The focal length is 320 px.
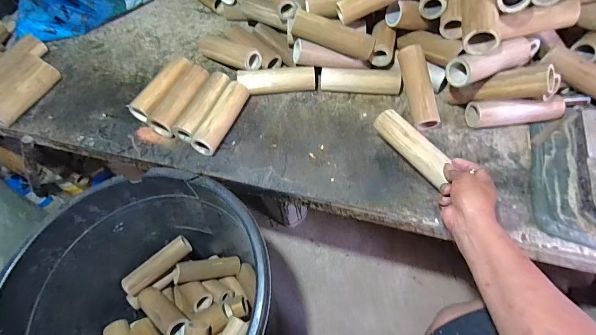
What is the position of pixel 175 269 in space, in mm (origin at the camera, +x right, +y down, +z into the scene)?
(-329, 274, 859)

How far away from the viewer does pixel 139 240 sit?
0.816m

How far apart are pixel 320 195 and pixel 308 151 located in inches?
4.21

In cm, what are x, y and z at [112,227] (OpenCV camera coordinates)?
(-42.7, 13.8, 73.4)

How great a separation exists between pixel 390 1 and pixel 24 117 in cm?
90.9

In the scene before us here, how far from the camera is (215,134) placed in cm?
66.1

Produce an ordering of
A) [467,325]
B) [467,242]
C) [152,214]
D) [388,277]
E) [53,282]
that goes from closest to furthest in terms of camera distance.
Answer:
[467,242] < [467,325] < [53,282] < [152,214] < [388,277]

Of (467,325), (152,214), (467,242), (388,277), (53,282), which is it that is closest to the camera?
(467,242)

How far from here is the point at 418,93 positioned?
0.666m

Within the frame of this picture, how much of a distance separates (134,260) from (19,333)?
0.881 ft

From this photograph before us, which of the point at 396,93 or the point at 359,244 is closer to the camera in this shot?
the point at 396,93

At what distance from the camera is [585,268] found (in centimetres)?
52.7

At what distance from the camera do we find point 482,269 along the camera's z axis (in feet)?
1.387

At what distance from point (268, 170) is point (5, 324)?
0.530 metres

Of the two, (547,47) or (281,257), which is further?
(281,257)

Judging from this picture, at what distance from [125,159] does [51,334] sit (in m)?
0.380

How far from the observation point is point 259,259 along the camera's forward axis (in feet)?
1.788

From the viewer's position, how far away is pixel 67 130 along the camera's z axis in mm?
759

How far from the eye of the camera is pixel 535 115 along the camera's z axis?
0.645 meters

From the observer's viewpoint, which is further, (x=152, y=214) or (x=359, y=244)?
(x=359, y=244)

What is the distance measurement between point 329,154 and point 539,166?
40.3 centimetres

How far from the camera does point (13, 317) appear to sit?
572 millimetres

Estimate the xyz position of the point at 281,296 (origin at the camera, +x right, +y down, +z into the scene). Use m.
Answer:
(-0.050, 0.403, 1.004)
